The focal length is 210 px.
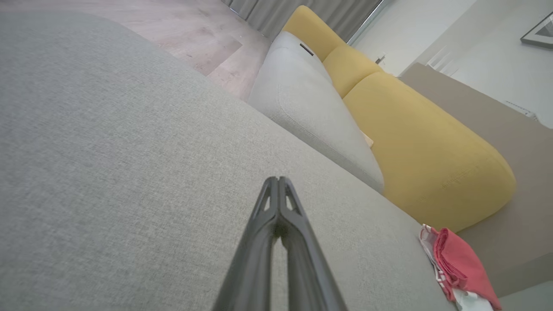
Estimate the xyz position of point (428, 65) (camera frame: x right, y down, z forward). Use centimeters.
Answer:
(121.2, -79.4, 163.1)

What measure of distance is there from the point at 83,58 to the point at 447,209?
101.6 centimetres

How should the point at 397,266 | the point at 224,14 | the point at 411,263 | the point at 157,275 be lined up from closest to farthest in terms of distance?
the point at 157,275 < the point at 397,266 < the point at 411,263 < the point at 224,14

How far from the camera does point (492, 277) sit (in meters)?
0.681

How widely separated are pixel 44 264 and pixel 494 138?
137.3 cm

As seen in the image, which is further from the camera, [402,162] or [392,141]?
[392,141]

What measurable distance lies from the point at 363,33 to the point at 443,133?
284.8cm

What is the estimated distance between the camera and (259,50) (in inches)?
95.43

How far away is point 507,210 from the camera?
734 mm

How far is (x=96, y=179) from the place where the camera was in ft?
0.499

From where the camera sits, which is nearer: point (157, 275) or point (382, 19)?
point (157, 275)

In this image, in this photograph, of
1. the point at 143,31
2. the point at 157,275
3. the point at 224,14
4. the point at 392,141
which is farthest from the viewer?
the point at 224,14

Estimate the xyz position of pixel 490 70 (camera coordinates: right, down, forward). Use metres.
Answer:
(1.468, -0.653, 1.366)

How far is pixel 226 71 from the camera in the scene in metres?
1.421

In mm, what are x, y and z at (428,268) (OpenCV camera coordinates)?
(304, 207, 410)

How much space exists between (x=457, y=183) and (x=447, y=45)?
59.66 inches

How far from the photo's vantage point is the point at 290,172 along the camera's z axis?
0.314 metres

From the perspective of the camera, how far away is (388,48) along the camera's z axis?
211.2cm

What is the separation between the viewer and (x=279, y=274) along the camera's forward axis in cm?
19.2

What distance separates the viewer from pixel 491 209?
731mm

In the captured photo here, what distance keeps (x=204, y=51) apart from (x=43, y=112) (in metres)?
1.489

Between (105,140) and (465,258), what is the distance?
646 millimetres

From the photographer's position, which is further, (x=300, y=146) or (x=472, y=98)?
(x=472, y=98)
